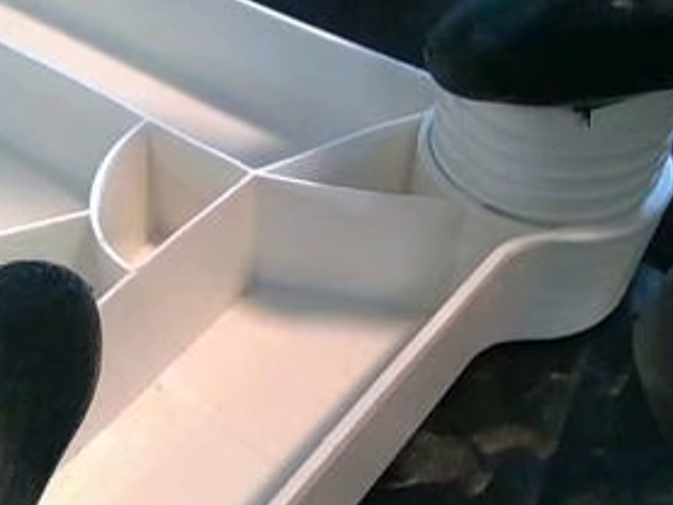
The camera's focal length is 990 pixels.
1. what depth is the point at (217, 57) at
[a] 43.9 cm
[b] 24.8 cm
b
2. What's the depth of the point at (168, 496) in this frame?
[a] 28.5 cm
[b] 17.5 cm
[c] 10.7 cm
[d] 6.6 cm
b
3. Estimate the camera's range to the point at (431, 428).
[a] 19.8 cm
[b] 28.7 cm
a
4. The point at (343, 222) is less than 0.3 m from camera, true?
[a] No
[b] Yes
b
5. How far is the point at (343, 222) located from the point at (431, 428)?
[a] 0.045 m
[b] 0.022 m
a
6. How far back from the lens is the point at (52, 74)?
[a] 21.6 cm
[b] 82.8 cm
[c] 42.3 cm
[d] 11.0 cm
a
